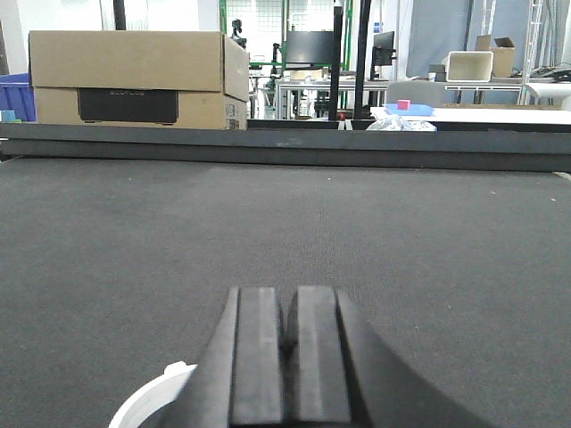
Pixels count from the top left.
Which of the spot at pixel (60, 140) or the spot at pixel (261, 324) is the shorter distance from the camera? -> The spot at pixel (261, 324)
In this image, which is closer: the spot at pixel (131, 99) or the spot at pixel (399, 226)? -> The spot at pixel (399, 226)
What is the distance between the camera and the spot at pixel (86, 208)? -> 0.748 m
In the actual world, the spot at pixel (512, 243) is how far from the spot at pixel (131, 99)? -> 0.878 m
